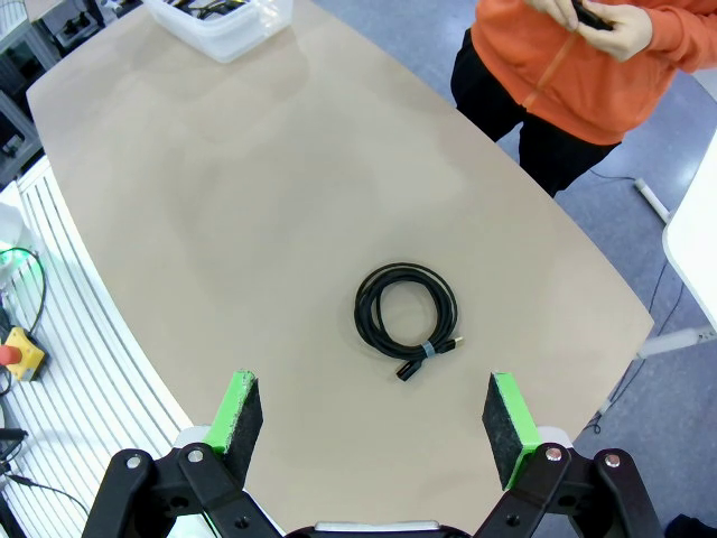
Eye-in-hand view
Q: Looking at this photo, is the point at <352, 500> farther from the camera than the point at <496, 278>?
A: no
Q: Which is the more distant of the point at <314, 454> and the point at <700, 360>? Tell me briefly.
A: Farther: the point at <700, 360>
Q: Estimate depth: the point at <378, 283>. Tell me briefly.
A: 51.1 cm from the camera.
Q: Let me know the depth of the point at <143, 226>. Tell me briefly.
A: Somewhere near 53.8 cm.
Q: How far back from the lens is the point at <81, 50>? Tell me briefly.
A: Maybe 64.9 cm.
Q: what's the real distance the point at <81, 50> to the point at <314, 454>
Tell me briefly.
A: About 94.5 cm.
